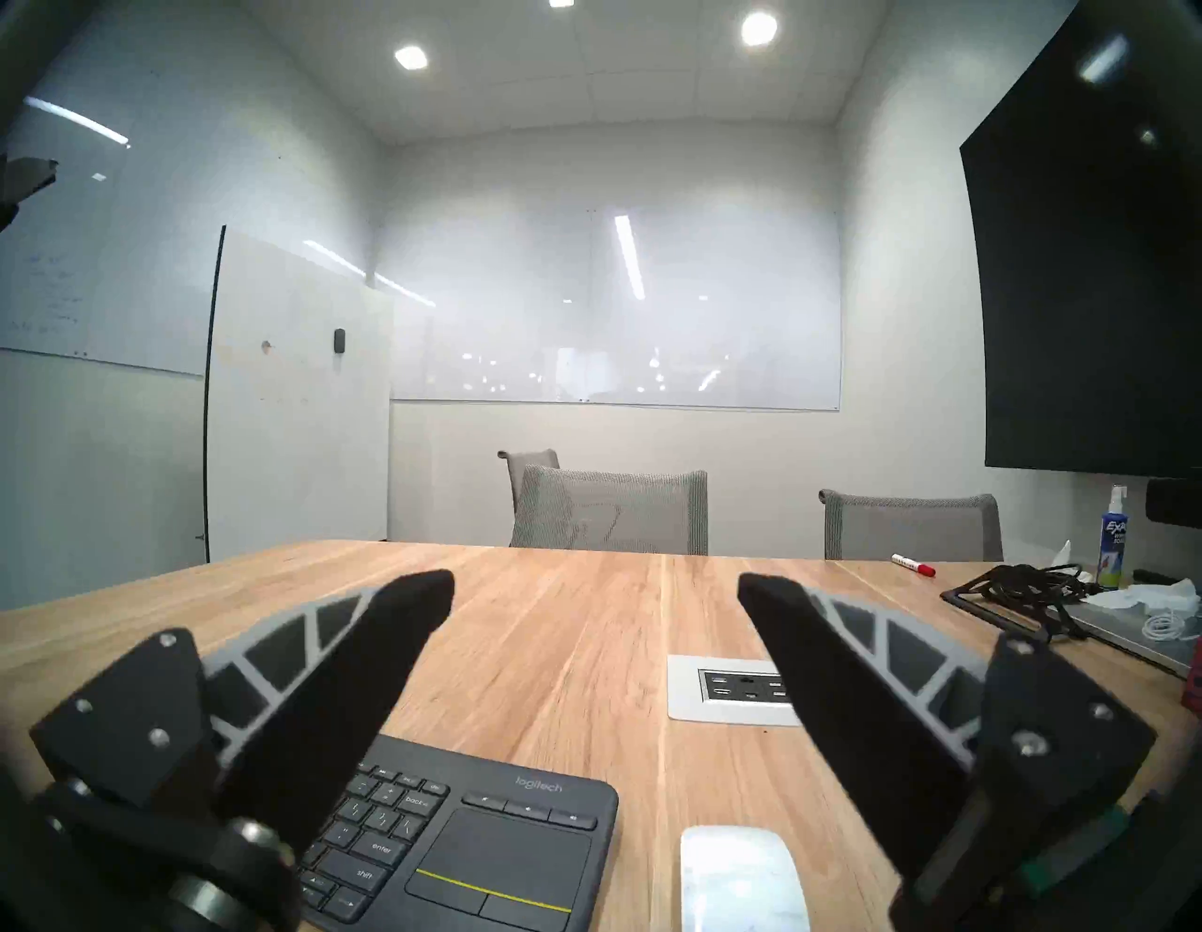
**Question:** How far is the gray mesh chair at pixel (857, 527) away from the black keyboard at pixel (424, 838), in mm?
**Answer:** Approximately 1046 mm.

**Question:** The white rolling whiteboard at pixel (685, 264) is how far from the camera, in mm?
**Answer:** Approximately 2660 mm.

